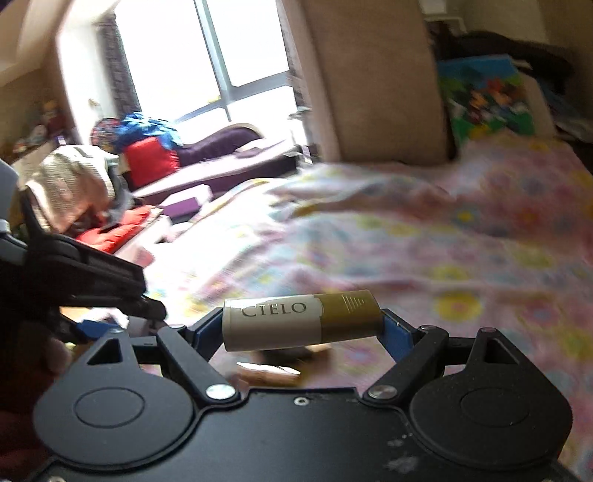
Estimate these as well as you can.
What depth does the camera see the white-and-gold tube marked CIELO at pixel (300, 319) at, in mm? Roughly 119 millimetres.
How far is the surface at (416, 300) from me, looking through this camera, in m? The surface at (416, 300) sits about 0.326 metres away.
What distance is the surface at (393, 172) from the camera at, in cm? I'd estimate 70.2 centimetres.
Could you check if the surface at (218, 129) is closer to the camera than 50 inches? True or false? False
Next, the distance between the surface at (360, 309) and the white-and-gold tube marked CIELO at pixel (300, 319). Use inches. 1.1 inches or so.
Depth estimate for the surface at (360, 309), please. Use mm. The surface at (360, 309) sits about 124 millimetres away.
